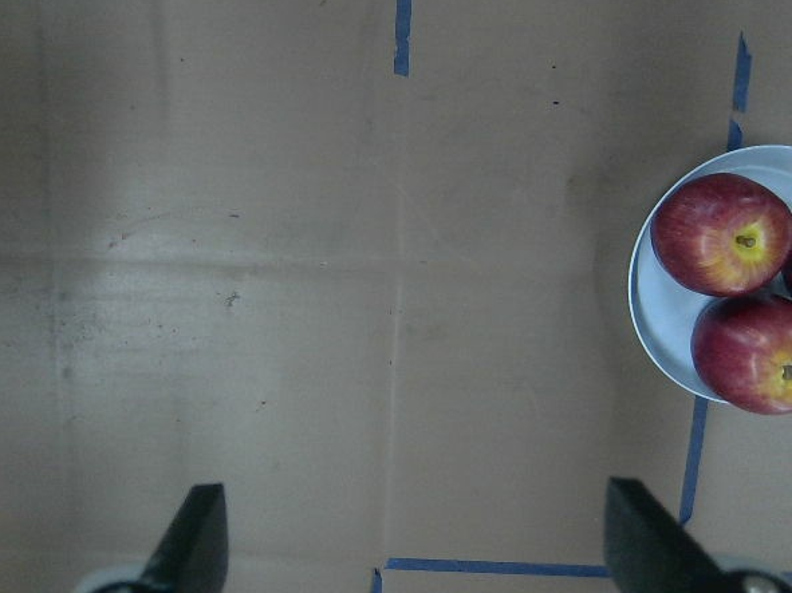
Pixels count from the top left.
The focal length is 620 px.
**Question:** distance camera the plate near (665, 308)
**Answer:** around 17.8in

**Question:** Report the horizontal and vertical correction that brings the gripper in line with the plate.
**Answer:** 8.1in to the right; 0.2in up

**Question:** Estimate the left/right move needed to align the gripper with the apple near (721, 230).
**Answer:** 8.0in to the right

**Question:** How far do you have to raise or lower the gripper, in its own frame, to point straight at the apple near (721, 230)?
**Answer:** 2.5in up

